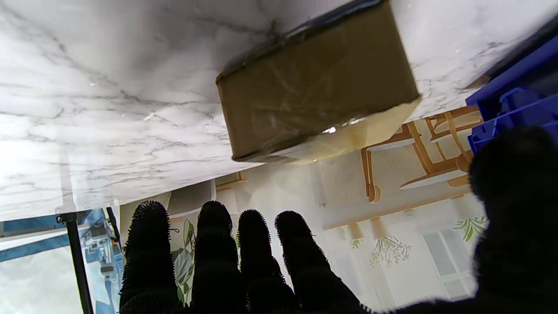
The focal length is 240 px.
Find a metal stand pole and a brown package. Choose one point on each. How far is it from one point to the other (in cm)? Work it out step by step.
Metal stand pole: at (79, 257), depth: about 51.1 cm
Brown package: at (316, 89), depth: about 9.8 cm
Gap across the image: about 50.2 cm
Depth gap = 51.1 - 9.8 = 41.3 cm
Total distance = sqrt(gap across the image^2 + depth gap^2) = sqrt(50.2^2 + 41.3^2) = 65.0 cm
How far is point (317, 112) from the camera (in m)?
0.098
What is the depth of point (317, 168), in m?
0.654
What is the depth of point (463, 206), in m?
0.587
